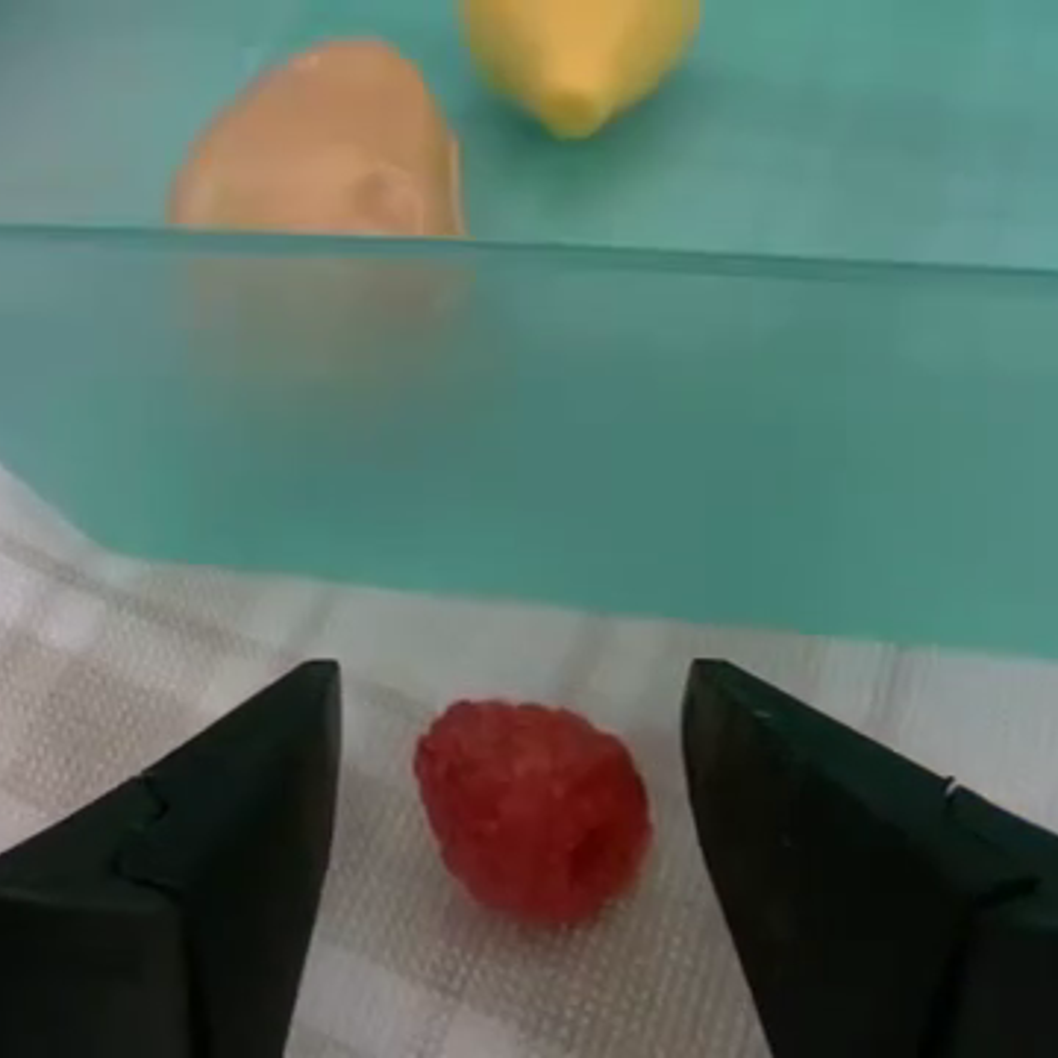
On the horizontal interval spanning the centers of the red raspberry and the teal tupperware, which end, right or left, is the teal tupperware at? right
If a robot correctly reported which side of the red raspberry the teal tupperware is on, what did it report, right or left? right
Looking from the bottom of the picture upward, is the teal tupperware seen earlier than the red raspberry? no
